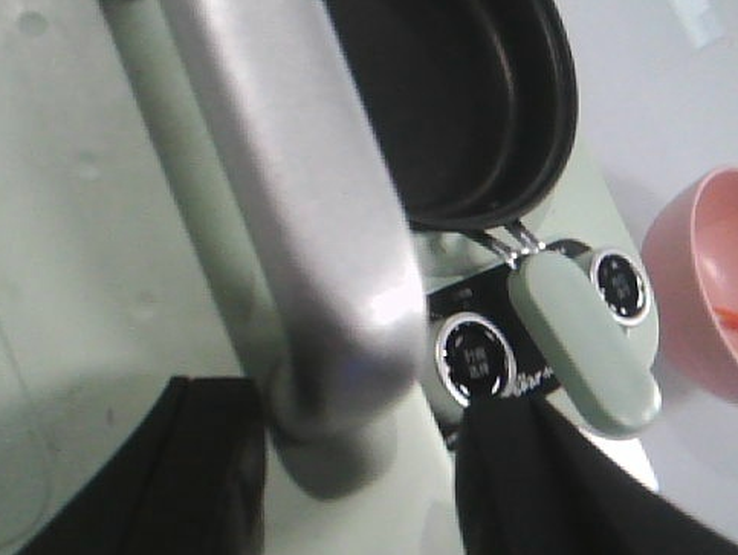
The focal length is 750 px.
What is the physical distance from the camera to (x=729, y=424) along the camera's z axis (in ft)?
1.41

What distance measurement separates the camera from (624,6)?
1.682 feet

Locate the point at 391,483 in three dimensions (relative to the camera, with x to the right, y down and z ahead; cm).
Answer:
(0.4, 4.0, 14.7)

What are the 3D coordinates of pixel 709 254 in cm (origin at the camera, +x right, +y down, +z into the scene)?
(19.4, -1.3, 42.7)

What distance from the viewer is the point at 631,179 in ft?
1.48

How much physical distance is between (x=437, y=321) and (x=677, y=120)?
13.60 inches

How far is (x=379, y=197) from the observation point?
0.12 meters

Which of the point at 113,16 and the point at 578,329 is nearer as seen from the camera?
the point at 113,16

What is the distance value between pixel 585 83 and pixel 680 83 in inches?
4.36

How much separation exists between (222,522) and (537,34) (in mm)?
276

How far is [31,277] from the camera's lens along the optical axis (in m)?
0.13

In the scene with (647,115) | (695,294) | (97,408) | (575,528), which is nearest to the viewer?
(575,528)

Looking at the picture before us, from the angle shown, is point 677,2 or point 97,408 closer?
point 97,408

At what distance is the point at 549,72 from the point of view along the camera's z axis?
0.31 meters

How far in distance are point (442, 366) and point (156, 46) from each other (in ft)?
0.41

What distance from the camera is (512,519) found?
88mm

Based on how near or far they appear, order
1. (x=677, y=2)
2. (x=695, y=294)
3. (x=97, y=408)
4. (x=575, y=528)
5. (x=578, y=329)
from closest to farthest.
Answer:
1. (x=575, y=528)
2. (x=97, y=408)
3. (x=578, y=329)
4. (x=695, y=294)
5. (x=677, y=2)

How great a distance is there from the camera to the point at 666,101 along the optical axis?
1.657ft

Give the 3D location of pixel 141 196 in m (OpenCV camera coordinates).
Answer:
(-0.042, -0.015, 0.139)

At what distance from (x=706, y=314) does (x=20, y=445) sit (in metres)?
0.31

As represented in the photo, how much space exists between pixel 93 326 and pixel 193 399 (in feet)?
0.12

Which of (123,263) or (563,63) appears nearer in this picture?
(123,263)

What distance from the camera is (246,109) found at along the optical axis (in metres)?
0.11
